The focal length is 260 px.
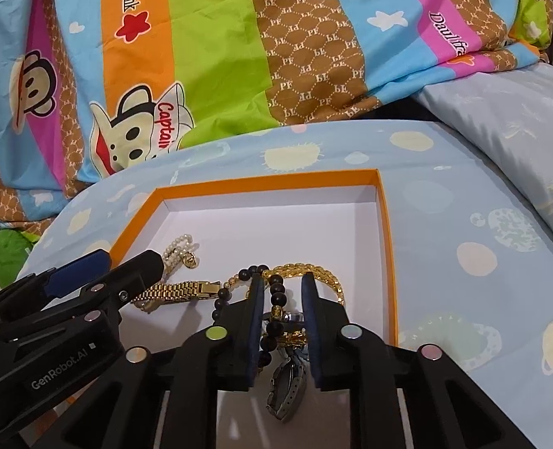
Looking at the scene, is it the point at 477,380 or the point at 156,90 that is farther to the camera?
the point at 156,90

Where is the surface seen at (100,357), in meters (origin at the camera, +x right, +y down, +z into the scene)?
(-0.062, 0.047, 0.069)

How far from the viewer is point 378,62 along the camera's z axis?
30.1 centimetres

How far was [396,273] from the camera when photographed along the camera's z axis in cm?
15.0

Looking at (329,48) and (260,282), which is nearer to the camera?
(260,282)

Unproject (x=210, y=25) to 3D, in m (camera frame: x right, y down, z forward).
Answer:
(-0.107, -0.317, 0.323)

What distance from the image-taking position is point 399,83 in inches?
11.76

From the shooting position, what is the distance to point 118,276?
0.10 metres

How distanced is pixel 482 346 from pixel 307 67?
381 mm

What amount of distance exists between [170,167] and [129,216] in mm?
91

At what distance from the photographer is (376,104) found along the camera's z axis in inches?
12.09

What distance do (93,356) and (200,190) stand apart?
18.3 centimetres

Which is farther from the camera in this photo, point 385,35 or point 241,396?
point 385,35

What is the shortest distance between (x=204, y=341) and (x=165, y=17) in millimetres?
497

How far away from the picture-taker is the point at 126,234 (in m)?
0.20

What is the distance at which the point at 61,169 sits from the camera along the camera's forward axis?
1.448 ft

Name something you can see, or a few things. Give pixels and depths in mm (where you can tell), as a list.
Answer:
- grey watch (288, 388): 109 mm
- dark bead bracelet (276, 293)
- gold chain (323, 273)

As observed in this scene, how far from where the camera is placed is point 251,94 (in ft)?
1.16
